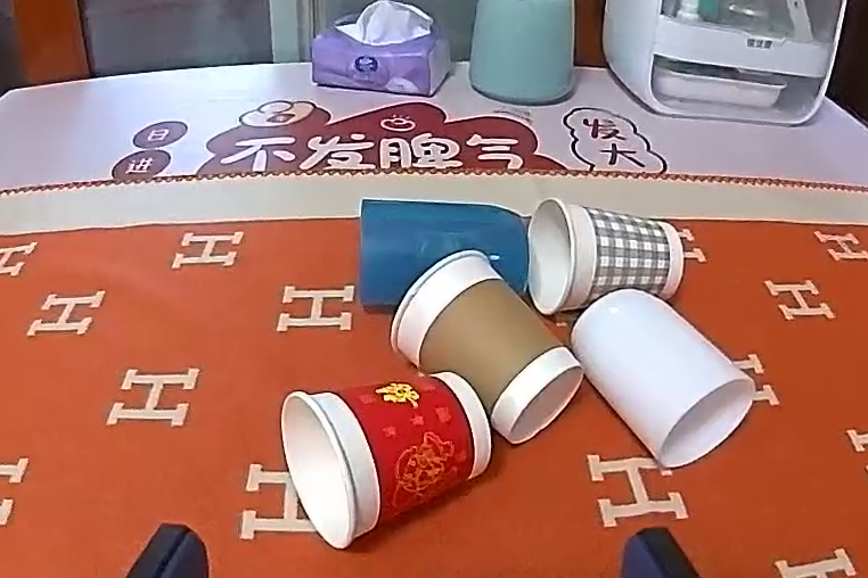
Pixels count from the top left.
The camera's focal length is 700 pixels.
Input: If someone named the wrong side of the white cup at (660, 373) for the blue cup at (407, 240) from the camera's view, which side would the error say: left or right? Format: JSON
Output: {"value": "right"}
Input: If you listed the objects in the order a Hebrew reader scans a line, which comes first, the red cup at (368, 455) or the white cup at (660, 373)? Format: JSON
Output: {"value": "the white cup"}
